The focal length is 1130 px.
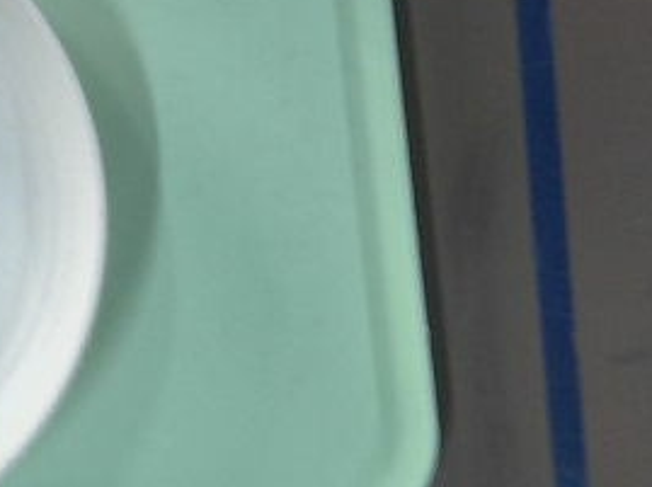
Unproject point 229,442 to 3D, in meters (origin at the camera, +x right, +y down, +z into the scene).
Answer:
(-0.029, 0.059, 0.337)

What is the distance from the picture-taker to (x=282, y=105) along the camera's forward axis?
334 millimetres

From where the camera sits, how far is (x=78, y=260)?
1.024 ft

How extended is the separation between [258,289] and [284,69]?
6.6cm

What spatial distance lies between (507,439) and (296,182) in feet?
0.323

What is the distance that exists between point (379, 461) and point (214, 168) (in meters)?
0.099

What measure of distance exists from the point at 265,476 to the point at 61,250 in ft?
0.298

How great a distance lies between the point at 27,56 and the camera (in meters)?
0.311

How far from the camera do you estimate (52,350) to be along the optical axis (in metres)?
0.313

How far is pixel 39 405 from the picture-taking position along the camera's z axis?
1.009 ft

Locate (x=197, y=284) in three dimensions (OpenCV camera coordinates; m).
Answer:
(-0.038, 0.012, 0.335)

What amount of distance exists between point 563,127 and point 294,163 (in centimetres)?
7.9

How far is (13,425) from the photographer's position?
310 mm

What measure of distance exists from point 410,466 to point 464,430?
0.023m

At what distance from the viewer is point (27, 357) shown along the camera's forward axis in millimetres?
318

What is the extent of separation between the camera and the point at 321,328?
33.7cm

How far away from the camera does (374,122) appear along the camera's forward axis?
13.16 inches

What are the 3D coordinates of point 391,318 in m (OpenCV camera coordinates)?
(0.019, 0.022, 0.336)
